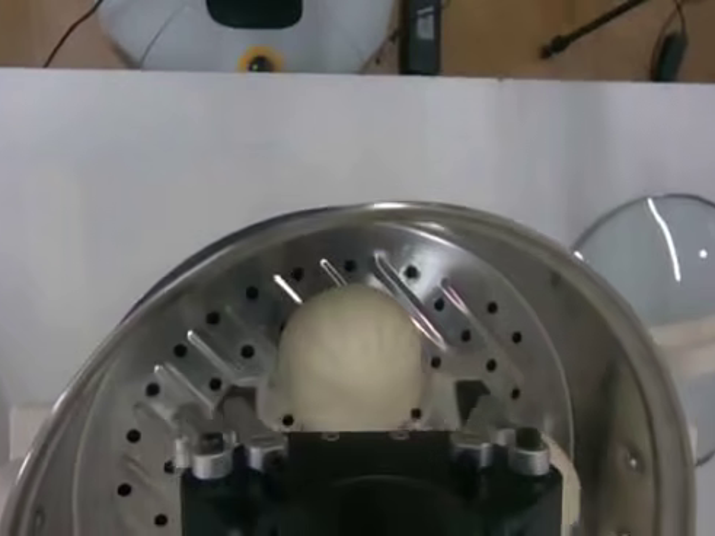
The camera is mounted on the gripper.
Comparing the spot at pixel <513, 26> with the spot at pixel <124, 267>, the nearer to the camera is the spot at pixel <124, 267>.
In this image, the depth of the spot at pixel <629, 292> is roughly 50 centimetres.
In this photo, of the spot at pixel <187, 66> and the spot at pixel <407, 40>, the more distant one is the spot at pixel <407, 40>.
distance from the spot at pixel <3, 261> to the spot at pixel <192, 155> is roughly 16 centimetres
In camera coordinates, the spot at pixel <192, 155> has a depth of 38 centimetres.
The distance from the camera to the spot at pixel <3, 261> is 34 centimetres.
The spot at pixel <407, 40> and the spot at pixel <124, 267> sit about 99 centimetres from each other.
